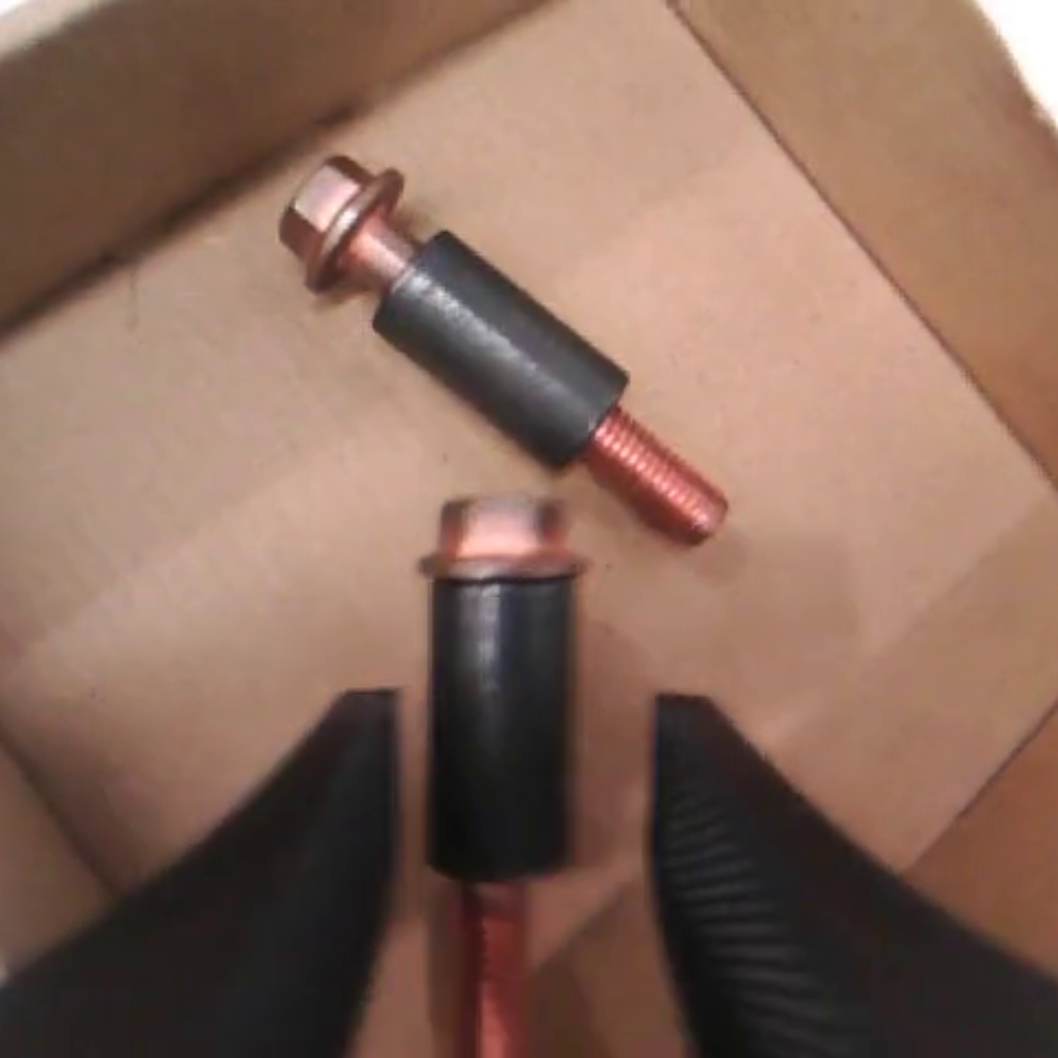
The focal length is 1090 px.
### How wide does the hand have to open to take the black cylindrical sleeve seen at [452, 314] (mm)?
16 mm

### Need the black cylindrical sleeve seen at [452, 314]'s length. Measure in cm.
3.1 cm

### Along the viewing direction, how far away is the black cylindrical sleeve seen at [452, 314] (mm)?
138 mm

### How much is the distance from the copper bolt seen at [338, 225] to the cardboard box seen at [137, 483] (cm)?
4.2 cm

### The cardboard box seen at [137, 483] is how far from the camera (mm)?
140 mm

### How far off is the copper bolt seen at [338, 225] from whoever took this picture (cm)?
13.8 cm

